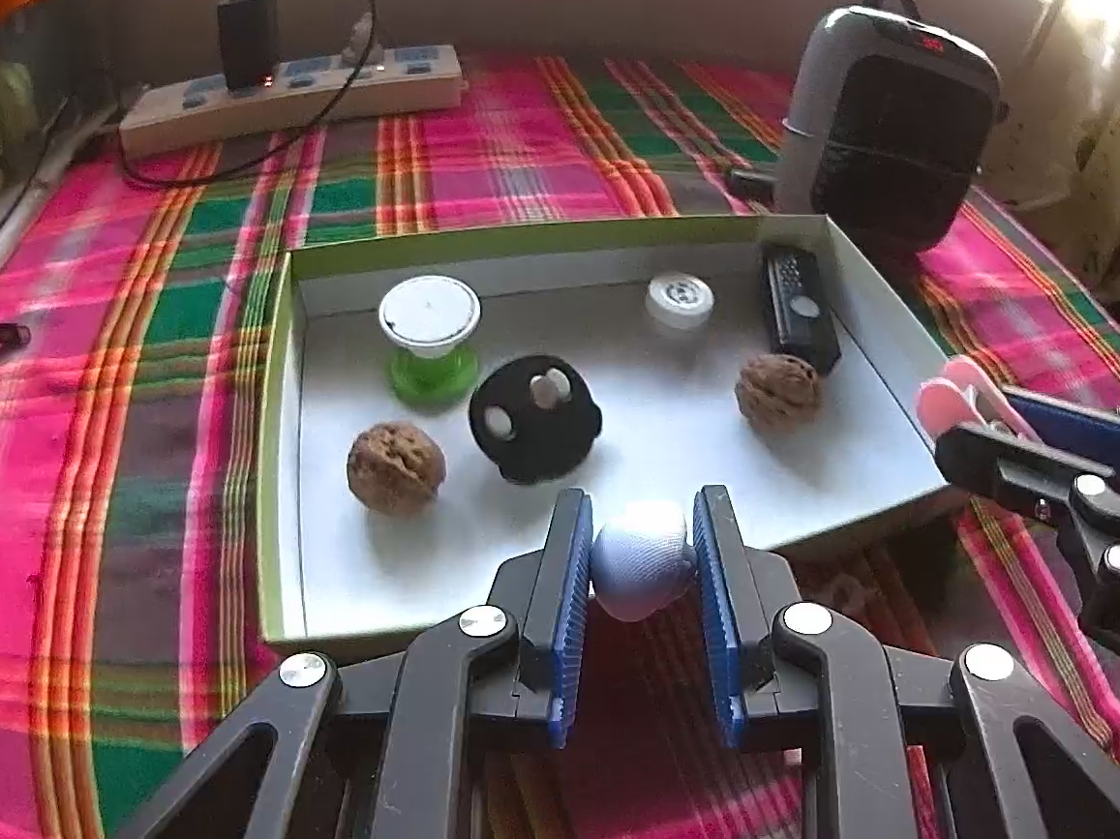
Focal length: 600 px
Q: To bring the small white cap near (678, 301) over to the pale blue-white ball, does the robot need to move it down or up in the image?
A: down
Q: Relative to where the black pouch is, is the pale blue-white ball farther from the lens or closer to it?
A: closer
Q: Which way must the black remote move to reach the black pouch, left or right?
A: left
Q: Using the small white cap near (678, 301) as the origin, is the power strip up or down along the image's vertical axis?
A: up
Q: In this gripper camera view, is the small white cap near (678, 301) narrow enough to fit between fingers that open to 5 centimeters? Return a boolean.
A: true
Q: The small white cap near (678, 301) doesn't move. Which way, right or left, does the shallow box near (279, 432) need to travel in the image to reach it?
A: right
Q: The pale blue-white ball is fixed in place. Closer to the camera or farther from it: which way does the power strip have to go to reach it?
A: closer
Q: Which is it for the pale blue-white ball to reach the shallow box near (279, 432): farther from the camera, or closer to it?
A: farther
